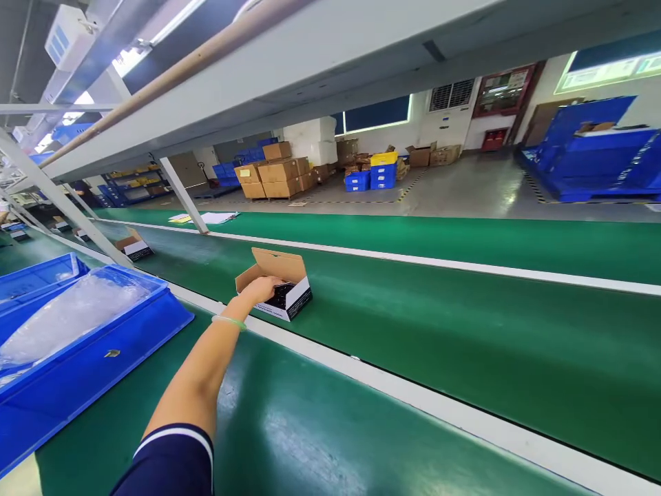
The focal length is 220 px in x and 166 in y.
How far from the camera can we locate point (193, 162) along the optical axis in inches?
263.94

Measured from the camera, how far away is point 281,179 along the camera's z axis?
3.53 meters

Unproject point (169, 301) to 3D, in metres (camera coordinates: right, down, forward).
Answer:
(-0.382, 0.172, 0.442)

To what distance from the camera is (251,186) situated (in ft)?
11.81

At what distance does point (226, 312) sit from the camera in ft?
1.32

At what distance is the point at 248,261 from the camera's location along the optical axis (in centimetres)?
80.5

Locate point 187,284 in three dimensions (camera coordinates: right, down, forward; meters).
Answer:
(-0.506, 0.172, 0.680)

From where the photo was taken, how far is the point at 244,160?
4.71m

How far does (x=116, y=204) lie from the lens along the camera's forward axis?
19.847ft

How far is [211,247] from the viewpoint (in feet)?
3.10

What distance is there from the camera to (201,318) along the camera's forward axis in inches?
20.86
